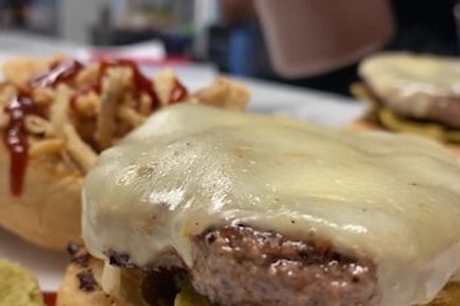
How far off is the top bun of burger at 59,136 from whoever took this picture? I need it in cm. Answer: about 46.1 cm
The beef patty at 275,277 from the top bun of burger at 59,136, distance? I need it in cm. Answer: about 15.2 cm
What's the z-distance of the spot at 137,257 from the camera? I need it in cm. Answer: about 36.1 cm
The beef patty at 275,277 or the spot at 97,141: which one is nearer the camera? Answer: the beef patty at 275,277
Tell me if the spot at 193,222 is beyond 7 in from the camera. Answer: yes
